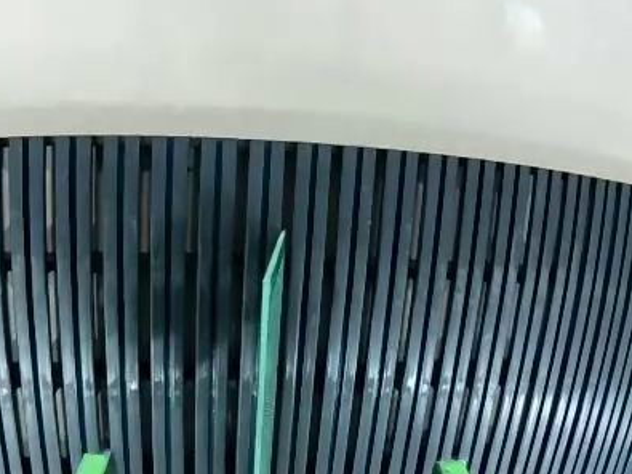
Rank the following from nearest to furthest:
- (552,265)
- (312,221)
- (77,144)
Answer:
(77,144)
(312,221)
(552,265)

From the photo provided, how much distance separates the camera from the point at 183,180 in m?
0.183

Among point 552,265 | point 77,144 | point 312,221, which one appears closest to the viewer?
point 77,144

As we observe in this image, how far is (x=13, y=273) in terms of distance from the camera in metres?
0.173

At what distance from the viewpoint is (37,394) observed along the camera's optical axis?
18.4 centimetres

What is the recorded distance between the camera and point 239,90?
0.204 m

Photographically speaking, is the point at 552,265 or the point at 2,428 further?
the point at 552,265

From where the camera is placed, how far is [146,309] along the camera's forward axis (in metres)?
0.190

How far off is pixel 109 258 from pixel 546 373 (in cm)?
18.2

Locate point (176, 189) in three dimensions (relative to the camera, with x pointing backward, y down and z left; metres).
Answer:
(-0.183, -0.016, 0.045)

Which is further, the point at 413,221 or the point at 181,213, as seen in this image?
the point at 413,221

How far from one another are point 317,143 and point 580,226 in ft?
0.378

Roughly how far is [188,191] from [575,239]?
154 mm

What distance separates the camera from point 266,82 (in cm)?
20.6

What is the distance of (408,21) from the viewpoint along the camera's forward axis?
0.214 m

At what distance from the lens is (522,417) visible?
0.764 ft

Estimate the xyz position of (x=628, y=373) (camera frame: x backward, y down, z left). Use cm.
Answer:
(-24.2, 6.1, -15.2)

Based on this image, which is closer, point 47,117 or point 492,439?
point 47,117

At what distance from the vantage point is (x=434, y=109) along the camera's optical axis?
0.222 m

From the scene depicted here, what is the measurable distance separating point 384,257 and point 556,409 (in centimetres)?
11.3

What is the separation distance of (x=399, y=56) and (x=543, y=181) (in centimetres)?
7.4

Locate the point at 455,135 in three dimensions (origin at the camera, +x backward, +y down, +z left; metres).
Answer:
(-0.226, -0.042, -0.056)

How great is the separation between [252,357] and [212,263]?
3.7cm
